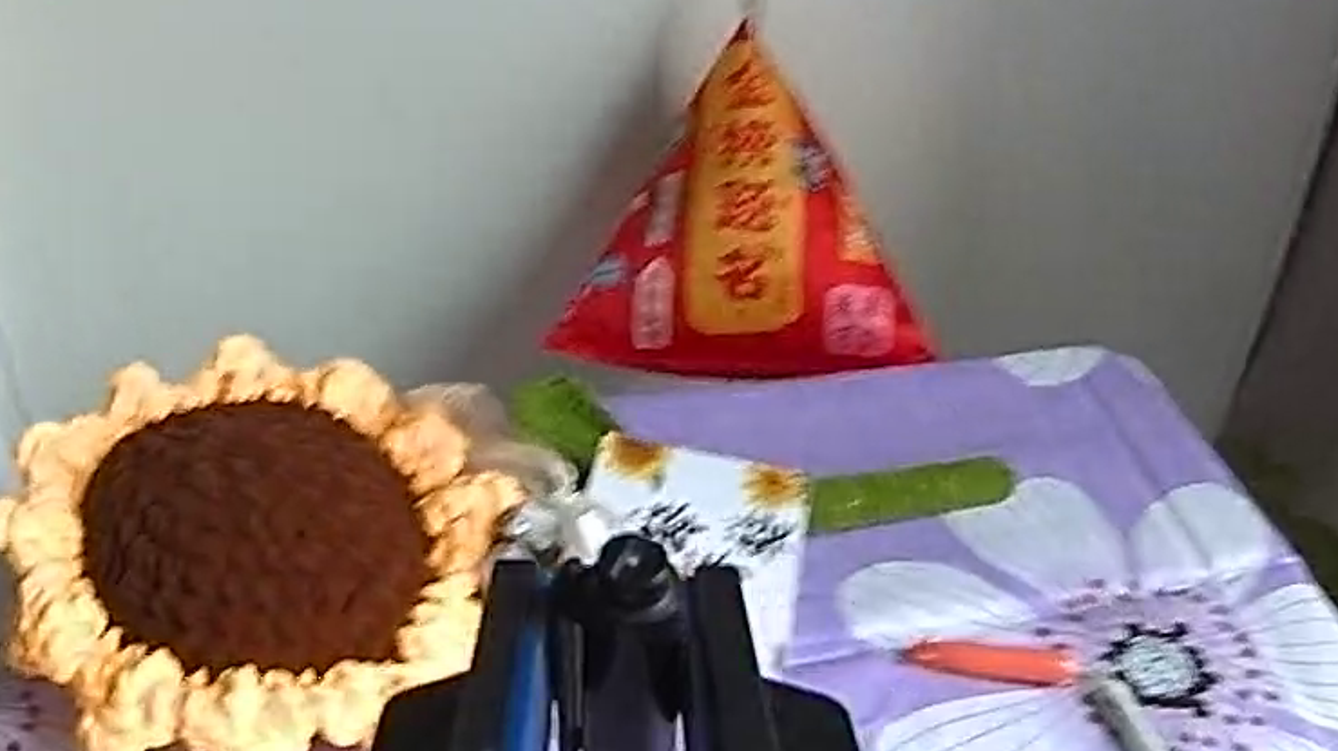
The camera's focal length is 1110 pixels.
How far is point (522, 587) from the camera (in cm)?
11.4
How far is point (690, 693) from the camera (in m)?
0.102
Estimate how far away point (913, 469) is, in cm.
48.6
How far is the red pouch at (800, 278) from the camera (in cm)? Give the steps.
Real size ≈ 19.0 cm
Opposite edges: (646, 184), (932, 358)
Size in the image = √((932 − 646)² + (358 − 184)²) = 335 px
Depth = focal length × real size / size in the image = 1110 × 19.0 / 335 = 63.0 cm
